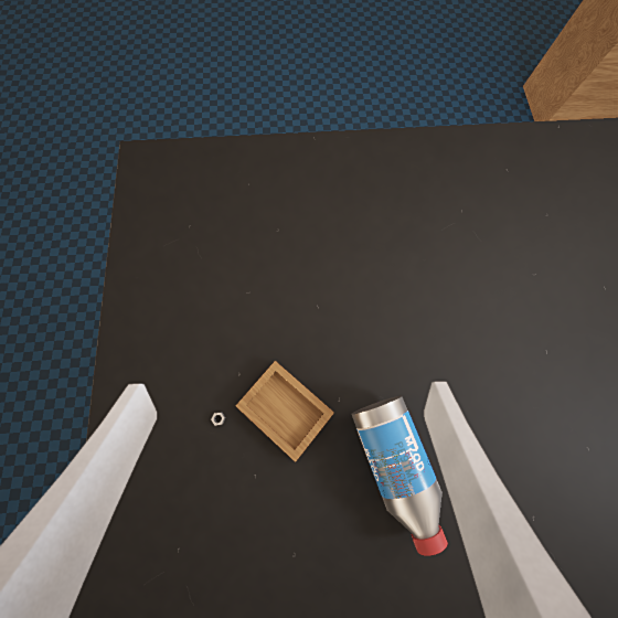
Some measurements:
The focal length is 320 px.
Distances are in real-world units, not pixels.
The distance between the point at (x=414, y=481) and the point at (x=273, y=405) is 16 centimeters.
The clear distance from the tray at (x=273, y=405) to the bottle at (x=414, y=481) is 2 centimeters.
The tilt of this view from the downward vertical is 16 degrees.
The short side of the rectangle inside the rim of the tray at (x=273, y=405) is 5 centimeters.
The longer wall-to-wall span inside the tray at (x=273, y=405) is 7 centimeters.
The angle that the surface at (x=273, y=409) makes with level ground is 0 degrees.
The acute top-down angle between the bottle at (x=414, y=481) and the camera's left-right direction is 71 degrees.
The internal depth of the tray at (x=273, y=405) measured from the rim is 1 centimeter.
